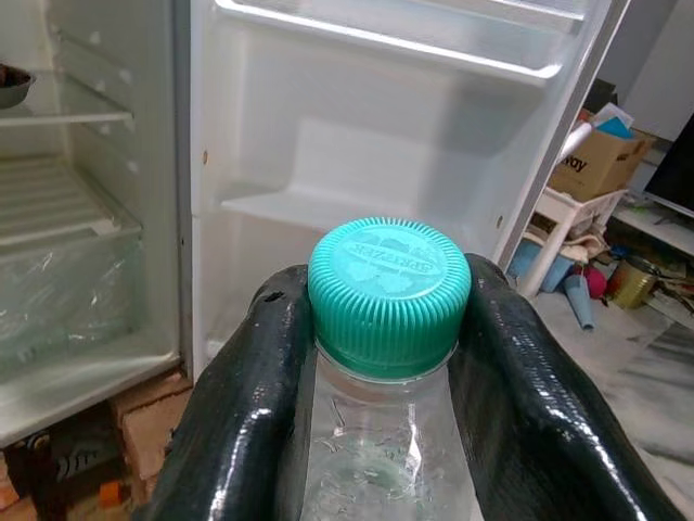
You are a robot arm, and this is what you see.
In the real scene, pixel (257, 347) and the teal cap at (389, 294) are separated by 2.4cm, point to point.
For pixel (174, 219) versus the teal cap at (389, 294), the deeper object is pixel (174, 219).
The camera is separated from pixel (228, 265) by 60.2cm.
